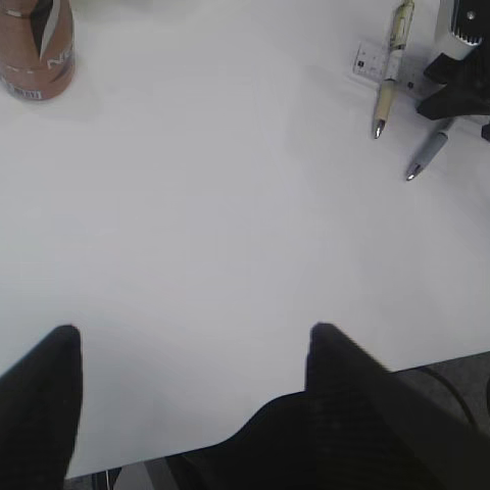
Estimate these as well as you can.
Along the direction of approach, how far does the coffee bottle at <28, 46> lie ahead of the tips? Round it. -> 23 centimeters
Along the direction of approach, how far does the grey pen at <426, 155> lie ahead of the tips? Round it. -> 35 centimeters
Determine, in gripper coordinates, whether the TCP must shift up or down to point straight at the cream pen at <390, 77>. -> Up
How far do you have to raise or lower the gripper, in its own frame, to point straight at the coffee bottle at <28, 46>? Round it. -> 7 centimeters up
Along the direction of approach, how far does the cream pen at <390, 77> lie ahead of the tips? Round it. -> 38 centimeters
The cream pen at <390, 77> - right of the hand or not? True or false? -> True
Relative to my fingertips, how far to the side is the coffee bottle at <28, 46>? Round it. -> 10 centimeters to the left
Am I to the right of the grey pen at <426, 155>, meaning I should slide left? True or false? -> False
